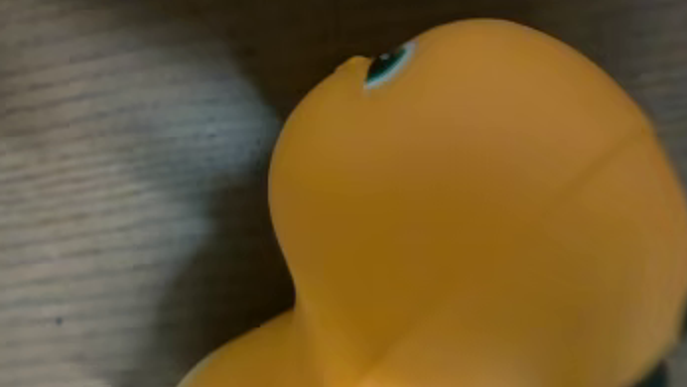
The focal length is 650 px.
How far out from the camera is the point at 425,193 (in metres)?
0.088

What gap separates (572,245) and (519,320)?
0.039ft

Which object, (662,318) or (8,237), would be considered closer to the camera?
(662,318)

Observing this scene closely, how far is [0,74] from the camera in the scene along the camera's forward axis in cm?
13.3

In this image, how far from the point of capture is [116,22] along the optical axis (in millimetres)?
131

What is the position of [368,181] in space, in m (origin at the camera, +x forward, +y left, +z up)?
(0.092, -0.003, 0.002)

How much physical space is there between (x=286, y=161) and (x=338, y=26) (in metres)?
0.042

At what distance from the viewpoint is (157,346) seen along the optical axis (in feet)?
0.526

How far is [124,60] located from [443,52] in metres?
0.072

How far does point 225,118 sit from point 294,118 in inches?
1.45

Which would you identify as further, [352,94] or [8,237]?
[8,237]

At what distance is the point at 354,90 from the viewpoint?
101 millimetres

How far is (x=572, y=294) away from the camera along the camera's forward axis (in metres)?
0.085

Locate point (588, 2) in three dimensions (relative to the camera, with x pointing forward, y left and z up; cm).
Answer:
(13.6, -4.8, 3.7)

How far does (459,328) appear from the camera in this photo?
8.8 centimetres

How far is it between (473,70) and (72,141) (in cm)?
9.1

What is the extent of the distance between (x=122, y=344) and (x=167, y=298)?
19 mm

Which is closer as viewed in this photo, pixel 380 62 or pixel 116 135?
pixel 380 62

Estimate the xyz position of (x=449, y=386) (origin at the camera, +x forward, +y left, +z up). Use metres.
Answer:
(0.091, -0.015, -0.027)

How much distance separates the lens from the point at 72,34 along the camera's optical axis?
13.1cm

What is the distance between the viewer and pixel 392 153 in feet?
0.299
